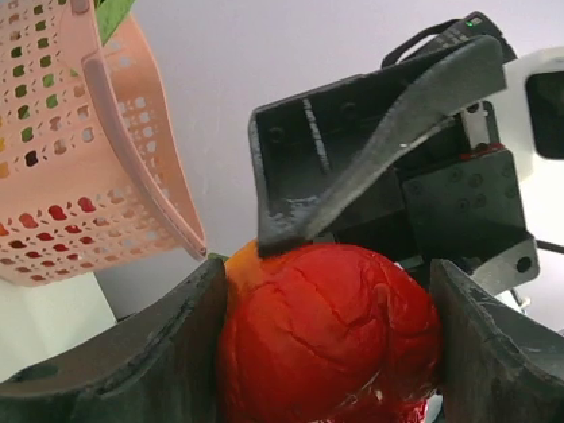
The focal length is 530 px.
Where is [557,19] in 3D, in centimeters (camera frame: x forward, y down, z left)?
(73.3, -28.6, -40.8)

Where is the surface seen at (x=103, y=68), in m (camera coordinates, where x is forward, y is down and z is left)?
(0.421, -0.111, 0.137)

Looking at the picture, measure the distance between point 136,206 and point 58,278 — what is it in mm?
142

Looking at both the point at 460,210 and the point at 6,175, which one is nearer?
the point at 460,210

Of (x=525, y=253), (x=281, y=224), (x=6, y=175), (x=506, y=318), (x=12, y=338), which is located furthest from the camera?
(x=12, y=338)

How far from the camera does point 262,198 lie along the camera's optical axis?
170mm

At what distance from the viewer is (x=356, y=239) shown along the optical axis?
233 millimetres

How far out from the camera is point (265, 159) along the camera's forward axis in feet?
0.646

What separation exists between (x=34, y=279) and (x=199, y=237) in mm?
151

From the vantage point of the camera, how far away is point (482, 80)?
190 mm

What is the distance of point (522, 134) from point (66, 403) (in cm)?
23.1

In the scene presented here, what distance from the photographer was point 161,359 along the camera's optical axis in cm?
8.7

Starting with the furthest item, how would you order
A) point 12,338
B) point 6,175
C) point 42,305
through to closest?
point 42,305, point 12,338, point 6,175

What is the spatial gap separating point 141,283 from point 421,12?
55.5cm

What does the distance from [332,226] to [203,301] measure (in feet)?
0.389

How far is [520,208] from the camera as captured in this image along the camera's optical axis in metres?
0.223

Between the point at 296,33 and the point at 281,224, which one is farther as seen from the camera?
the point at 296,33

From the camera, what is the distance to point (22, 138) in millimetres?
421

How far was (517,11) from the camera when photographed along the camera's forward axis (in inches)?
28.67

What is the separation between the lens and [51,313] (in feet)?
1.848

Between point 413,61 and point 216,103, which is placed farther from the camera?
point 216,103

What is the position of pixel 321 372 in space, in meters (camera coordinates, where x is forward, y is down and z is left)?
(0.109, 0.034, -0.008)

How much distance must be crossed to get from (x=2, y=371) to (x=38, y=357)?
6.0 centimetres
